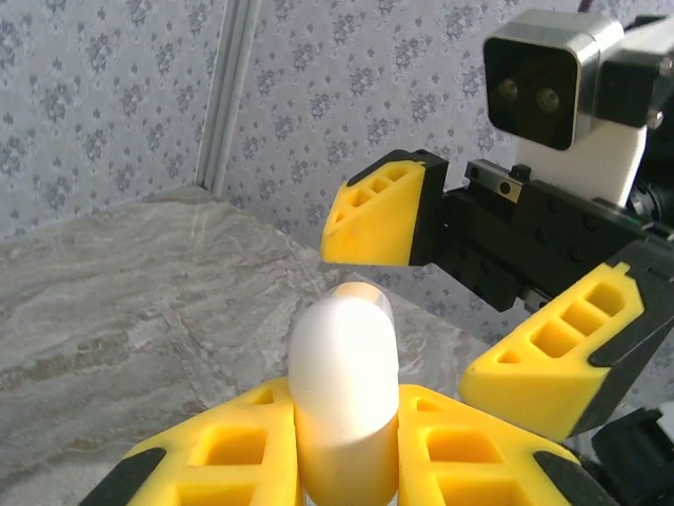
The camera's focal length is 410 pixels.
Estimate how far from the lens the case located at column 344, row 369 is. I need it in millimetres. Number only.
66

Identify whichever of the spot at pixel column 284, row 315 and the spot at pixel column 396, row 110 lies farther from the camera.
spot at pixel column 396, row 110

What's the straight distance from the spot at pixel column 409, row 19 over to the case located at column 344, row 369? I need it in millimetres. Number only.
708

Distance from the spot at pixel column 187, row 154 to the spot at pixel column 284, row 315? I need it in millimetres. Number only.
409

Quick one: the spot at pixel column 166, row 221 nearer the lens than the spot at pixel column 187, row 154? True or false?
true

I need to know which of the spot at pixel column 409, row 19 and the spot at pixel column 119, row 355 is farther from the camera.
spot at pixel column 409, row 19

